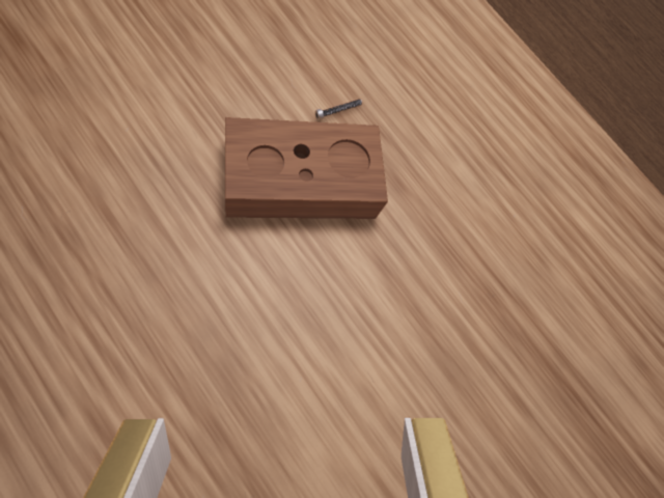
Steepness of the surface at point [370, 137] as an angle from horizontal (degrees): 0°
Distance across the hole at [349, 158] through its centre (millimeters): 34mm
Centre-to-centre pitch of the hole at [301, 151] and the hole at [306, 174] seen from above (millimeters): 20mm
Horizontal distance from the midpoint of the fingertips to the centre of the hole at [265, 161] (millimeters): 182mm
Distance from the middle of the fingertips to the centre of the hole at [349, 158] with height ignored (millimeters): 201mm
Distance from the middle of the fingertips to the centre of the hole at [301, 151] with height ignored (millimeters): 195mm
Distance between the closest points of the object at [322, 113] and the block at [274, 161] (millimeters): 22mm
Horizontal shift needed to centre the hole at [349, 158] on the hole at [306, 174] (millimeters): 38mm
